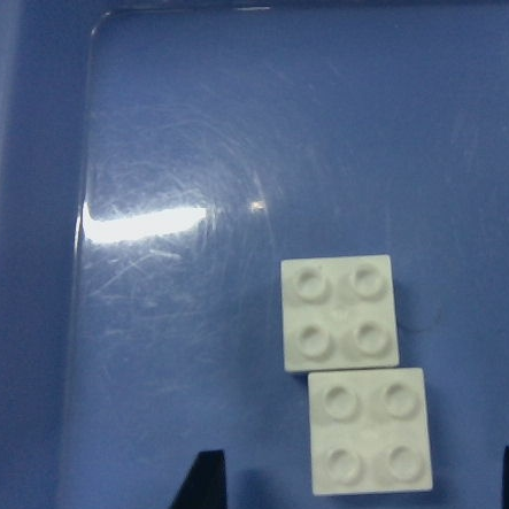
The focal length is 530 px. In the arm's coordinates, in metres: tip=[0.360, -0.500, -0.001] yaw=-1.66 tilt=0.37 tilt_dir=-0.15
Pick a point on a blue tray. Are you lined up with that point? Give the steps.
Blue tray: at (161, 152)
Where the gripper would land: (363, 471)
Offset right in the image ~ -0.065 m
Offset up in the image ~ 0.104 m
Image right, in the arm's axes = (cos(yaw), sin(yaw)) = (cos(-1.66), sin(-1.66)) = (-0.089, -0.996)
Image up, in the arm's axes = (-sin(yaw), cos(yaw)) = (0.996, -0.089)
Move = offset right * image right + offset up * image up = -0.065 * (-0.089, -0.996) + 0.104 * (0.996, -0.089) = (0.109, 0.055) m
Goal = tip + move = (0.360, -0.500) + (0.109, 0.055) = (0.469, -0.445) m
Length of the move = sqrt(0.109**2 + 0.055**2) = 0.122 m
Lined up (within 0.02 m)? 0.122 >= 0.02, so no
